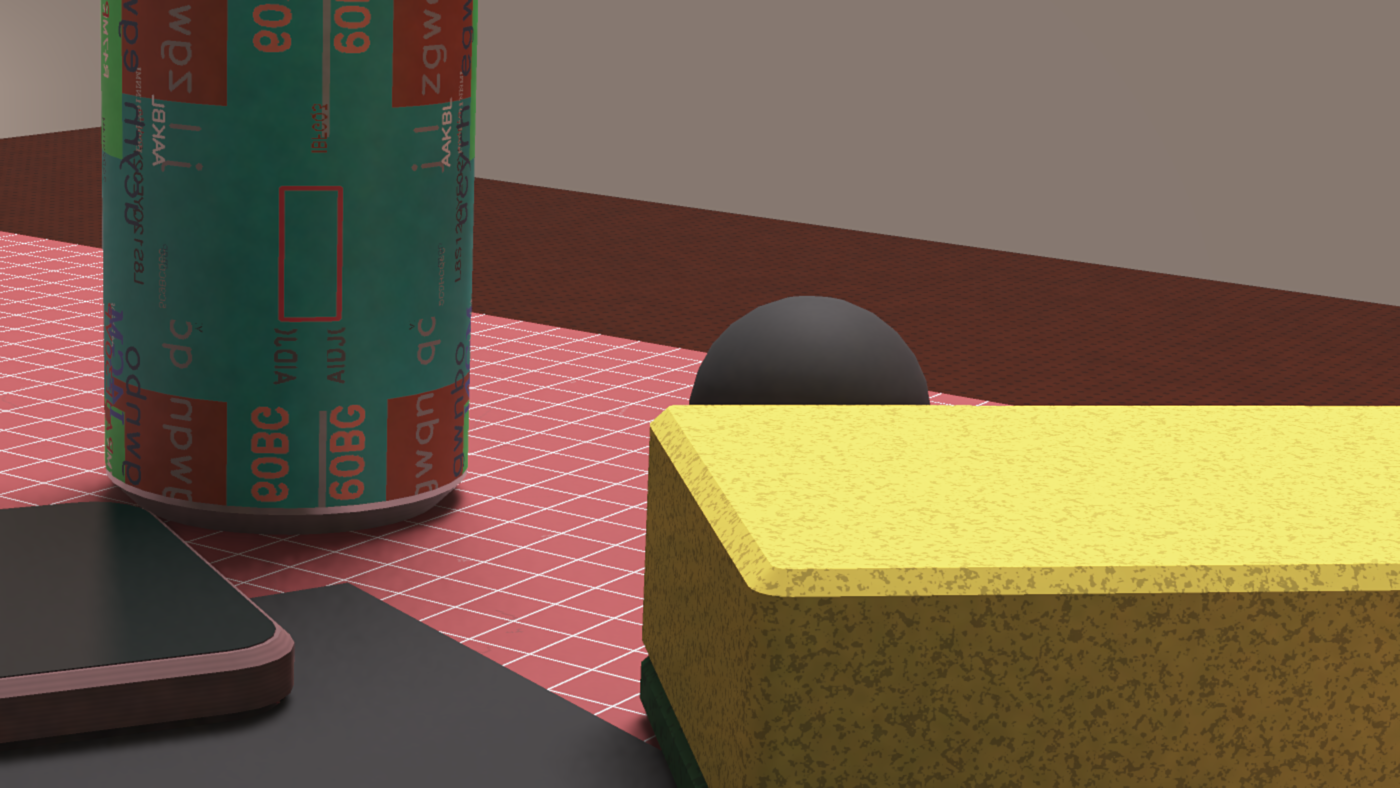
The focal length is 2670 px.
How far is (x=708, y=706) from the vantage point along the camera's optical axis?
26.3 centimetres

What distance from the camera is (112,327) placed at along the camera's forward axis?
1.240 ft

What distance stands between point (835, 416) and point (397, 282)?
92mm

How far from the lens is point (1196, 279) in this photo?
4.850 meters

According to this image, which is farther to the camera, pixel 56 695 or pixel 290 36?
pixel 290 36

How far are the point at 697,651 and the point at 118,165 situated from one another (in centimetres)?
14.2

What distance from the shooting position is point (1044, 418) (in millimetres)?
303

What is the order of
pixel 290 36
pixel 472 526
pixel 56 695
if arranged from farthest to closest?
pixel 472 526 → pixel 290 36 → pixel 56 695

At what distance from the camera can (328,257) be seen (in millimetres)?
364

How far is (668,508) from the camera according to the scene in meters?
0.287

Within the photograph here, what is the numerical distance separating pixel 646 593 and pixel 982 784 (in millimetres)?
66

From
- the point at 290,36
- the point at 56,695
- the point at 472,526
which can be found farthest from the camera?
the point at 472,526

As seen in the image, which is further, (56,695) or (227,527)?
(227,527)

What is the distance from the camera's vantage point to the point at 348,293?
0.366m

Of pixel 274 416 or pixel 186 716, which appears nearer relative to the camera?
pixel 186 716

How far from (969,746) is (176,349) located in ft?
0.528

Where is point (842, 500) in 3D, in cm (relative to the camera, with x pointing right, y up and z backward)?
(1.4, -1.1, -26.5)

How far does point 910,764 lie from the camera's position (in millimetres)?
245

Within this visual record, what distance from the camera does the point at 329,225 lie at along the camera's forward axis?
0.363 m

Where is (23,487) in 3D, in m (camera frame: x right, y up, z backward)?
(-0.100, -0.014, -0.394)

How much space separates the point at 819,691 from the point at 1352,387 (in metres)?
3.886

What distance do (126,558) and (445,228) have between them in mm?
73

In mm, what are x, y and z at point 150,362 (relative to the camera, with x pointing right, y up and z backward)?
(-76, 4, -371)
